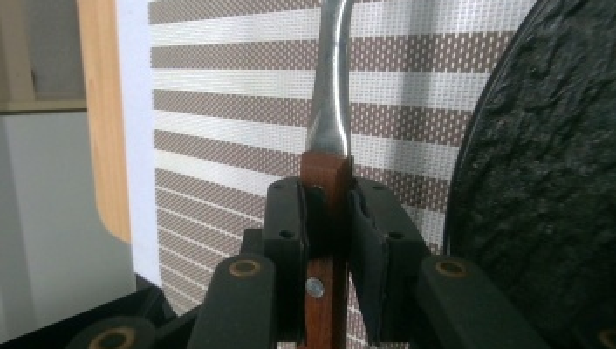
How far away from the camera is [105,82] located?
0.280 metres

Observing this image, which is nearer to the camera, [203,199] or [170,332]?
[170,332]

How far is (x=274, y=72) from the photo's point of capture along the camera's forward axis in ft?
0.527

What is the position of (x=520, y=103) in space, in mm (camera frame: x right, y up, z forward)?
(50, 17, 92)

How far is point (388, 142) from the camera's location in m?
0.137

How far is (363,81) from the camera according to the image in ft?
0.455

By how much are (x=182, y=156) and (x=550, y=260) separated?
0.172 m

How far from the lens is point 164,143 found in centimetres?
21.3

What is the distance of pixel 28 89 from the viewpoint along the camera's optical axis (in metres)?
1.030

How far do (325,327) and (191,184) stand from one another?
0.133 m

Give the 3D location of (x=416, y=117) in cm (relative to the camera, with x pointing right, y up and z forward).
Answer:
(3.6, 1.9, 12.9)

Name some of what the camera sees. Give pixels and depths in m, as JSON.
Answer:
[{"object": "round black plate", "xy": [562, 154], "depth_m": 0.092}, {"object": "striped placemat", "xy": [248, 84], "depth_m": 0.170}]

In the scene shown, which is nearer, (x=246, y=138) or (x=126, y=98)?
(x=246, y=138)

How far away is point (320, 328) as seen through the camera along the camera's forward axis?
96mm

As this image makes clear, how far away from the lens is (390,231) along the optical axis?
3.11 inches

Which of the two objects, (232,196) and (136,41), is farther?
(136,41)

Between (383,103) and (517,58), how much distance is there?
0.050m

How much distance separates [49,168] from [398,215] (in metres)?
1.267
